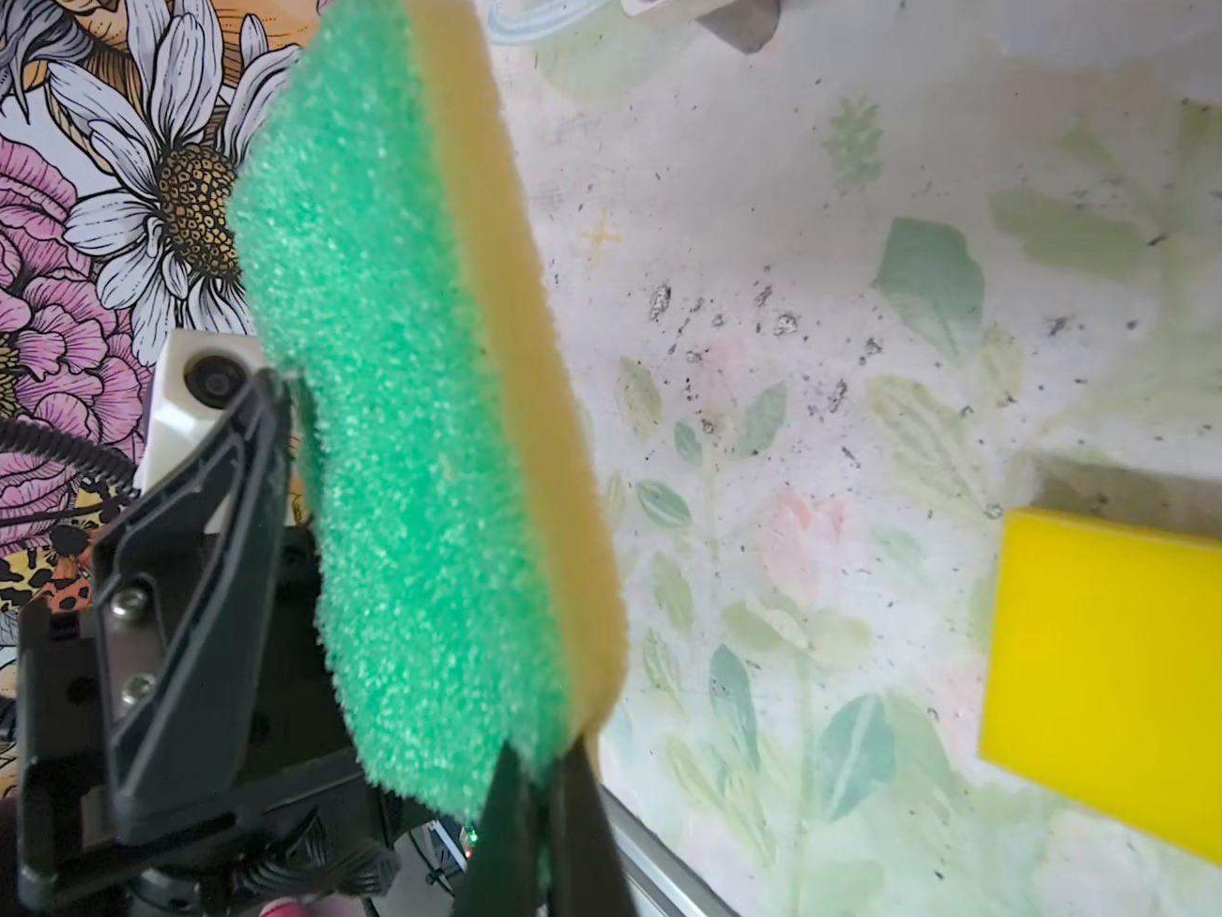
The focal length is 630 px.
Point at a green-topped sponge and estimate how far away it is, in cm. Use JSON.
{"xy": [469, 622], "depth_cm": 9.0}
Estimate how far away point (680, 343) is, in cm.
30.7
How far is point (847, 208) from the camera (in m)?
0.247
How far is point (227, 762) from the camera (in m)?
0.122
